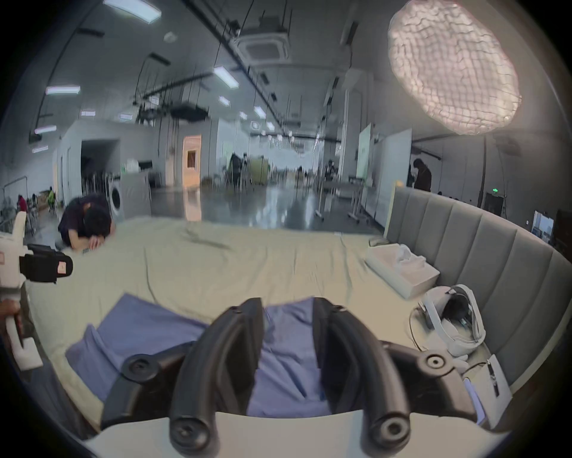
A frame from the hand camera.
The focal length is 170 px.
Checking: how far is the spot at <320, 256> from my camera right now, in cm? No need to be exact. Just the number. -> 75
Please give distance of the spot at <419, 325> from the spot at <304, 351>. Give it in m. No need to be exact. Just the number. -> 0.36
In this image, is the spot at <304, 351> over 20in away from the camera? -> Nope.
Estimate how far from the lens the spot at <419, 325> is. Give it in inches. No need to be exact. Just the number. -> 14
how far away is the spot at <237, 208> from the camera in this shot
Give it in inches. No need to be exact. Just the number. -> 143
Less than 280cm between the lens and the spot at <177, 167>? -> Nope.
